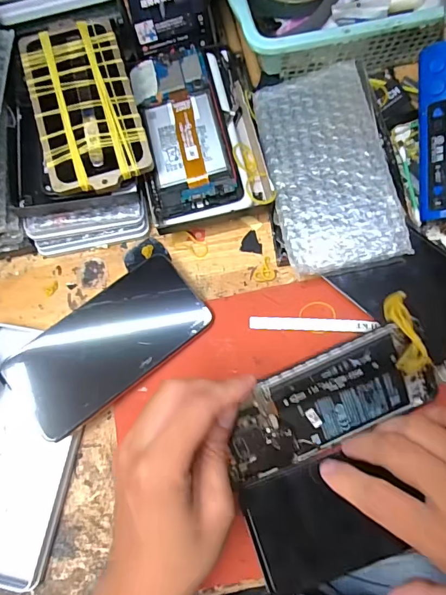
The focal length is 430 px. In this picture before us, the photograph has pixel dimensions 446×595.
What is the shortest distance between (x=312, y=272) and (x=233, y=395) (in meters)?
0.12

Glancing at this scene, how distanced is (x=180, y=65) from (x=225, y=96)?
0.05 m

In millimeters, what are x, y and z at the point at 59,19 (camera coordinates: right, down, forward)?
(-139, -237, 363)

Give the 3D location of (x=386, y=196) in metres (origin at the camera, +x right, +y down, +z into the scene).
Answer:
(0.124, -0.077, 0.323)

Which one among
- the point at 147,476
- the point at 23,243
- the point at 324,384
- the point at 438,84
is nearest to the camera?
the point at 147,476

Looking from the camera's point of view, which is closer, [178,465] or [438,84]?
[178,465]

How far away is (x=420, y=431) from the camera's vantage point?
0.26 metres

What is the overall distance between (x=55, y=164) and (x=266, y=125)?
176 millimetres

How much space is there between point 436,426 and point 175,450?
15.8cm

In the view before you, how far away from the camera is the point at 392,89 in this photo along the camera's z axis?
15.11 inches

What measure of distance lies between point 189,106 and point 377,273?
0.21 metres

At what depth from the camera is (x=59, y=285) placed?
0.37 metres

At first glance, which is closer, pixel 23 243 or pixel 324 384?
pixel 324 384

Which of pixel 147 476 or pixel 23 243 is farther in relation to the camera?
pixel 23 243

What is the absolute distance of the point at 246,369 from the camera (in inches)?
13.11

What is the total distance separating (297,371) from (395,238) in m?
0.12

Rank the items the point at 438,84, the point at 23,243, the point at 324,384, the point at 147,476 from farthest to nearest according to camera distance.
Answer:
the point at 23,243 > the point at 438,84 > the point at 324,384 > the point at 147,476

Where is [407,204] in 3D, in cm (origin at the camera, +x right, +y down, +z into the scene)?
(15.4, -7.7, 35.4)

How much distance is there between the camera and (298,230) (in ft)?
1.10

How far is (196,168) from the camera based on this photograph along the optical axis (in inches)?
13.67

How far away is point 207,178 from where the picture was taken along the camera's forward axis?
0.34 meters

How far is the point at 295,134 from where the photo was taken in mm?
356

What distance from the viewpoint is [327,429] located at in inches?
11.87
